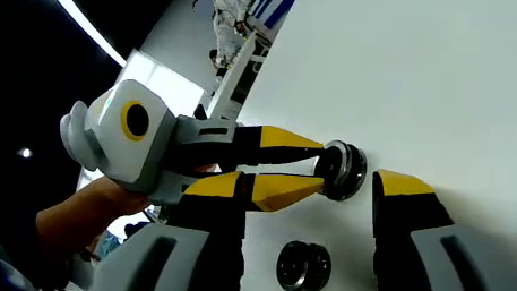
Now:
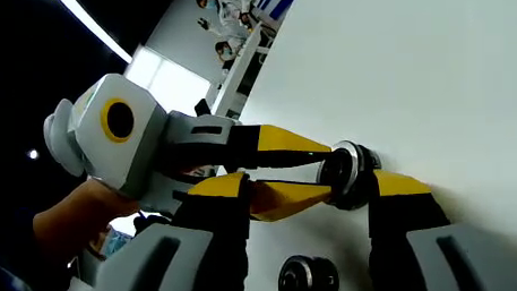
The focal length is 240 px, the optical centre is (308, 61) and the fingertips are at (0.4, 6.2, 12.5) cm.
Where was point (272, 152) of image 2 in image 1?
[272, 148]
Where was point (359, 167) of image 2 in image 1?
[348, 163]
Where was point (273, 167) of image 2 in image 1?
[272, 163]
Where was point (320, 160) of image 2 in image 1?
[315, 156]
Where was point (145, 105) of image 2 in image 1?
[158, 108]
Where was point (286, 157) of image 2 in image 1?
[285, 154]
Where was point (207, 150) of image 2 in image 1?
[215, 148]
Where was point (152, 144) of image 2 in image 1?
[163, 144]
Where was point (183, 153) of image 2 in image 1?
[192, 152]
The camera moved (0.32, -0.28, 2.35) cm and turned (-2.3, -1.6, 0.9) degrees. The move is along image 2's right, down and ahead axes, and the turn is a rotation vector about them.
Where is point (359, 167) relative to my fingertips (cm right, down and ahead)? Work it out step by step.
Same point in image 1: (348, 163)
Lens distortion: too large to triangulate
Depth by eye ≈ 12.1 cm
Right of the camera ≈ 2.8 cm
Down from the camera ≈ 5.8 cm
Offset = (right, down, depth) − fingertips = (2.8, 5.8, 12.1) − (0.4, 6.2, 12.5) = (2.4, -0.4, -0.4) cm
Between the fingers? maybe
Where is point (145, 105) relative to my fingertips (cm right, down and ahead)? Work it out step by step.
Same point in image 1: (158, 108)
Lens distortion: too large to triangulate
Depth by eye ≈ 13.8 cm
Right of the camera ≈ -11.5 cm
Down from the camera ≈ 3.1 cm
Offset = (right, down, depth) − fingertips = (-11.5, 3.1, 13.8) − (0.4, 6.2, 12.5) = (-11.9, -3.1, 1.3) cm
Between the fingers? no
